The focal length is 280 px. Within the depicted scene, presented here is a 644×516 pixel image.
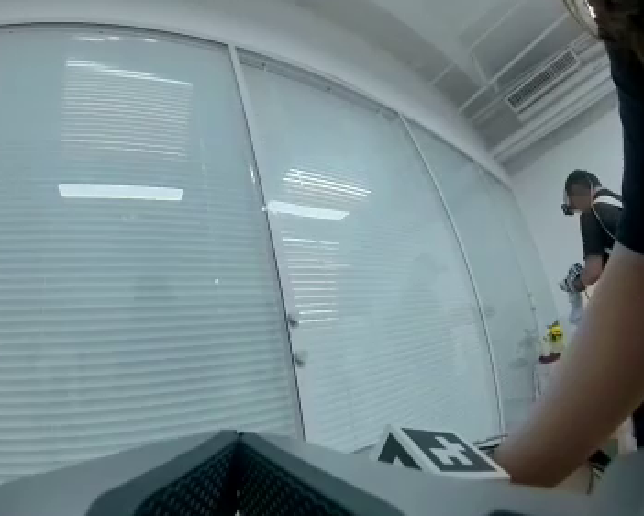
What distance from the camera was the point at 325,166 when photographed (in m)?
1.011

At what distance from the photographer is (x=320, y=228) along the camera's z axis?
0.853m

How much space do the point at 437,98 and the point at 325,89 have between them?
1.854 metres

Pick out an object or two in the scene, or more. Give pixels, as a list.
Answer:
- person (597, 223)

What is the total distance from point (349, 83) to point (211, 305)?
1.477m

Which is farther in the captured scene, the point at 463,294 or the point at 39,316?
the point at 463,294

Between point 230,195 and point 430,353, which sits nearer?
point 230,195

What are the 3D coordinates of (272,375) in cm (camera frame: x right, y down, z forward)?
(-10.2, 26.3, 57.9)

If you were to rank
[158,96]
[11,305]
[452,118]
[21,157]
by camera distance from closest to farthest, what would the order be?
[11,305] → [21,157] → [158,96] → [452,118]

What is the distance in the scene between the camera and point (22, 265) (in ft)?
1.126

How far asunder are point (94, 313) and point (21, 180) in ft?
1.255

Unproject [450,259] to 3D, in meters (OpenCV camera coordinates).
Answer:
(0.583, -0.002, 1.285)

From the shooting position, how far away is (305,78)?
1275mm

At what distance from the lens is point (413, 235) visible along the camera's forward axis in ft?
3.809

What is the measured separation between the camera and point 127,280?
0.469m

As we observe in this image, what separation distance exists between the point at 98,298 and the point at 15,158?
43.7 centimetres

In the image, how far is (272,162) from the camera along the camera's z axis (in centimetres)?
86.0

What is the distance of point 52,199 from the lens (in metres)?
0.426
